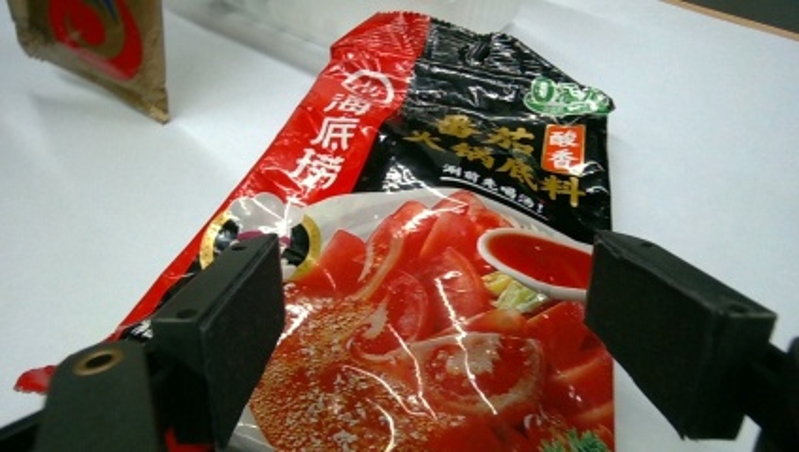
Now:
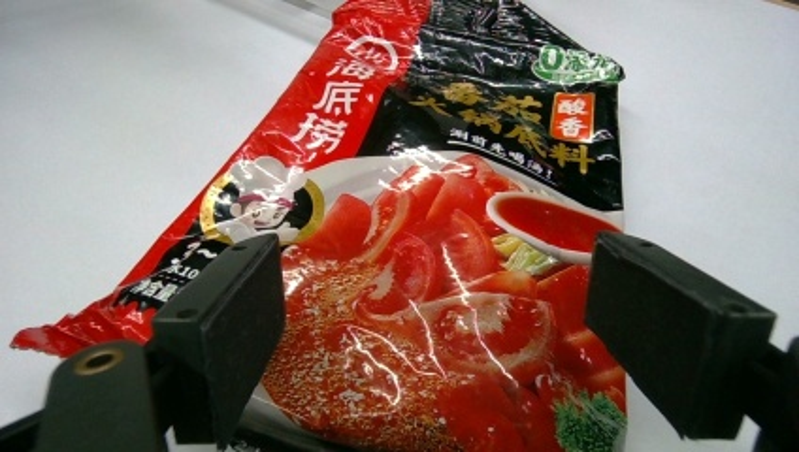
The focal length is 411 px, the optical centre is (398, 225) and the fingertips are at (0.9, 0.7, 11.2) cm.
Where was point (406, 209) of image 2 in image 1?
[399, 247]
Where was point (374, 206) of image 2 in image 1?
[368, 243]
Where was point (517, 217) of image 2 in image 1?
[507, 254]
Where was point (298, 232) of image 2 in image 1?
[295, 269]
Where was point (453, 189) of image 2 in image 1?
[445, 226]
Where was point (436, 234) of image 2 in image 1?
[428, 272]
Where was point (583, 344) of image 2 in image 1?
[572, 382]
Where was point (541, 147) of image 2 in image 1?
[533, 180]
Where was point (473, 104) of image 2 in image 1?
[467, 137]
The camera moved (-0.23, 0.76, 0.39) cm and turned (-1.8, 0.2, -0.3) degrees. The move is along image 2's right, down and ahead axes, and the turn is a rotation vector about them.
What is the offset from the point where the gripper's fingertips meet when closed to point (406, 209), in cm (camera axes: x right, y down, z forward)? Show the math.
In image 1: (399, 247)
Lens distortion: small
Corrected for the turn = (399, 247) rotated by (1.8, -0.2, 0.3) degrees = (397, 234)
Disparity in y = 234 - 209 = 25 px
Pixels from centre = 234 - 225 = 9 px
Depth = (focal length × move down - pixels from centre × move ahead) / disparity = (411 × 0.76 - 9 × 0.39) / 25 = (312.36 - 3.51) / 25 = 308.85 / 25 = 12.4 cm
Right of the camera = (x - centre x) × depth / focal length = (406 - 398) × 12.4 / 411 = 0.2 cm
Down from the camera = (y - centre y) × depth / focal length = (209 - 225) × 12.4 / 411 = -0.5 cm
From the fingertips = (right, down, depth) - fingertips = (0.2, -0.5, 12.4) - (0.9, 0.7, 11.2) = (-0.7, -1.2, 1.2) cm
Would closing now pinch that exact spot? maybe
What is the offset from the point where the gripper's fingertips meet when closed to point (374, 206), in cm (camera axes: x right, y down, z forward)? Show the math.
In image 1: (368, 243)
Lens distortion: small
Corrected for the turn = (368, 243) rotated by (1.8, -0.2, 0.3) degrees = (367, 230)
Disparity in y = 230 - 206 = 24 px
Pixels from centre = 230 - 225 = 5 px
Depth = (focal length × move down - pixels from centre × move ahead) / disparity = (411 × 0.76 - 5 × 0.39) / 24 = (312.36 - 1.95) / 24 = 310.41 / 24 = 12.9 cm
Right of the camera = (x - centre x) × depth / focal length = (374 - 398) × 12.9 / 411 = -0.8 cm
Down from the camera = (y - centre y) × depth / focal length = (206 - 225) × 12.9 / 411 = -0.6 cm
From the fingertips = (right, down, depth) - fingertips = (-0.8, -0.6, 12.9) - (0.9, 0.7, 11.2) = (-1.7, -1.3, 1.7) cm
Would closing now pinch that exact spot? no
